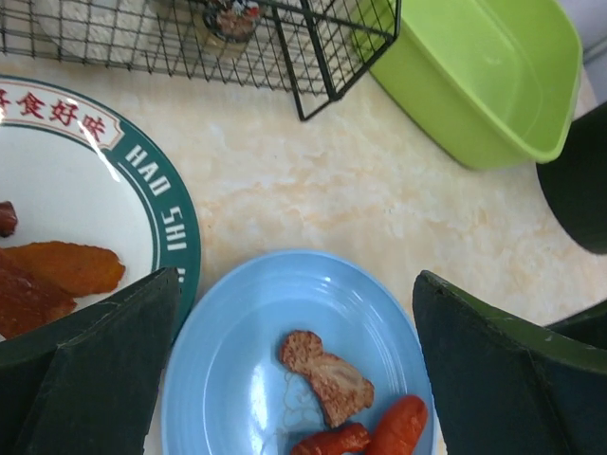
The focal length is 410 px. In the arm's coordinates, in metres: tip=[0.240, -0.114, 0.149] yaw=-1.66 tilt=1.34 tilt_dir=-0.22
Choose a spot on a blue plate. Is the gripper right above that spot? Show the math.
Blue plate: pixel (242, 409)
Where the gripper would land: (199, 333)
Gap right in the image ≈ 0.038 m
Gap up in the image ≈ -0.040 m
Image right, in the arm's axes = (cos(yaw), sin(yaw)) = (cos(-1.66), sin(-1.66)) = (-0.089, -0.996)
Image up, in the arm's axes = (-sin(yaw), cos(yaw)) = (0.996, -0.089)
Move = gap right * image right + gap up * image up = 0.038 * (-0.089, -0.996) + (-0.040) * (0.996, -0.089) = (-0.043, -0.034) m
New position = tip + move = (0.240, -0.114) + (-0.043, -0.034) = (0.197, -0.148) m
Distance to move = sqrt((-0.043)^2 + (-0.034)^2) = 0.055 m
Lined up (within 0.02 m)? 0.055 >= 0.02, so no
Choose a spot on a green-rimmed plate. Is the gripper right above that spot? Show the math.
Green-rimmed plate: pixel (63, 160)
Where the gripper would land: (199, 333)
Gap right in the image ≈ -0.093 m
Gap up in the image ≈ 0.098 m
Image right, in the arm's axes = (cos(yaw), sin(yaw)) = (cos(-1.66), sin(-1.66)) = (-0.089, -0.996)
Image up, in the arm's axes = (-sin(yaw), cos(yaw)) = (0.996, -0.089)
Move = gap right * image right + gap up * image up = -0.093 * (-0.089, -0.996) + 0.098 * (0.996, -0.089) = (0.106, 0.084) m
New position = tip + move = (0.240, -0.114) + (0.106, 0.084) = (0.346, -0.030) m
Distance to move = sqrt(0.106^2 + 0.084^2) = 0.135 m
Lined up (within 0.02 m)? 0.135 >= 0.02, so no
